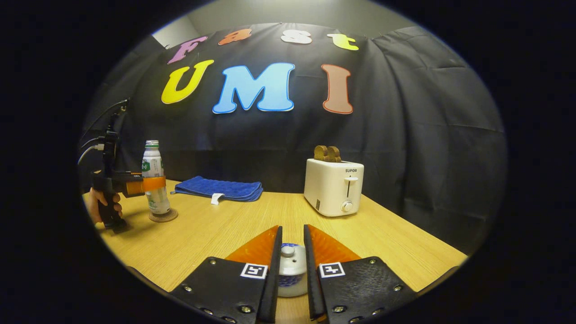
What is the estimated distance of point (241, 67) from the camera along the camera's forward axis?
0.536 meters

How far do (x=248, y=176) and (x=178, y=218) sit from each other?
1.181ft

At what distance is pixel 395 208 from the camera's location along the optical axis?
0.444m

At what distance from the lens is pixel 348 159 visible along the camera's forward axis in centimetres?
58.8

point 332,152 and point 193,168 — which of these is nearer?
point 332,152

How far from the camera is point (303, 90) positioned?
1.815 ft

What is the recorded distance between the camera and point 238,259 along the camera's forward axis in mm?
73

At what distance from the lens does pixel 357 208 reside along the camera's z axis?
344 mm

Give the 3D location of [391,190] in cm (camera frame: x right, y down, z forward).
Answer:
(42.6, 11.7, 48.1)

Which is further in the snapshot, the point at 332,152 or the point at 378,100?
the point at 378,100

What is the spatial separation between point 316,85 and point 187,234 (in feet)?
2.453

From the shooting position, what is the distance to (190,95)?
51.6 cm

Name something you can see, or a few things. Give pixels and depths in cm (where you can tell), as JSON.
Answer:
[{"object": "teapot lid", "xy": [291, 258]}, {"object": "white toaster", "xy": [334, 186], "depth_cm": 33.0}, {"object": "folded blue towel", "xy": [220, 189], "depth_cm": 48.6}, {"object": "pale wooden bench", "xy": [216, 229], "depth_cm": 24.4}]

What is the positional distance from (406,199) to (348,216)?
0.309m

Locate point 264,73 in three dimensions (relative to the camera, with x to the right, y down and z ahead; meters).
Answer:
(-0.115, -0.493, 0.540)

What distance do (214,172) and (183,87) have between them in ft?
1.826

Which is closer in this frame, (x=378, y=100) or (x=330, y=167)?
(x=330, y=167)

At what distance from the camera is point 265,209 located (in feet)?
1.280
